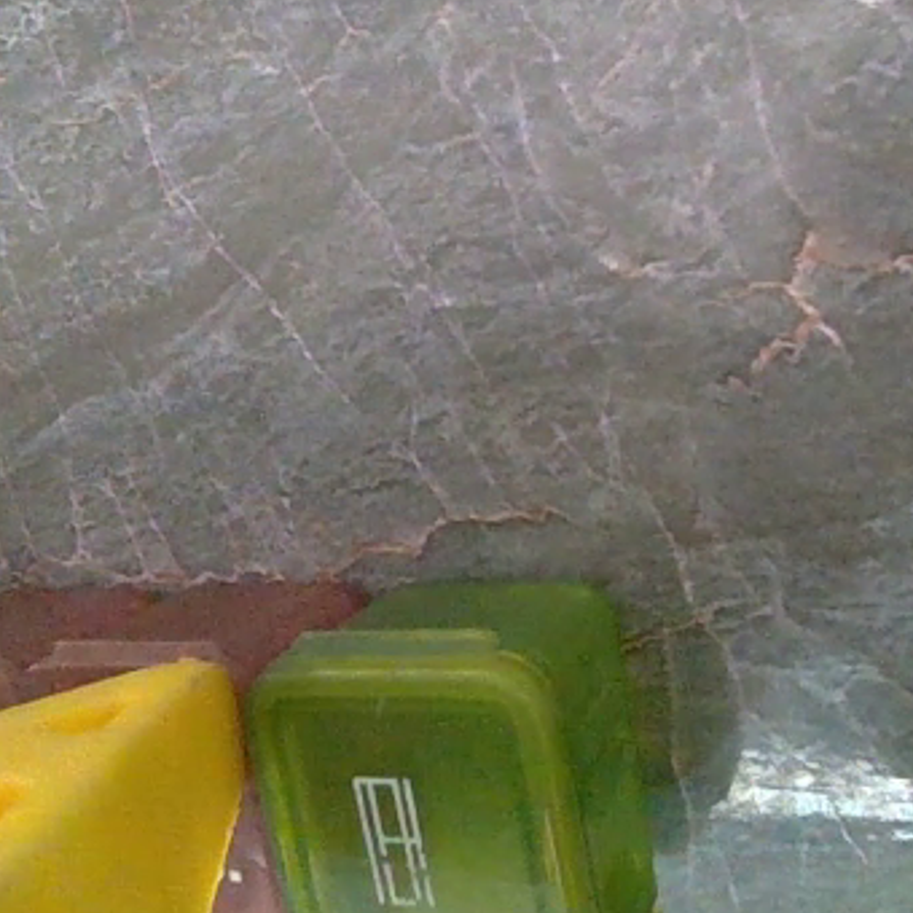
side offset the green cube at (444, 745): left by 0.5 inches
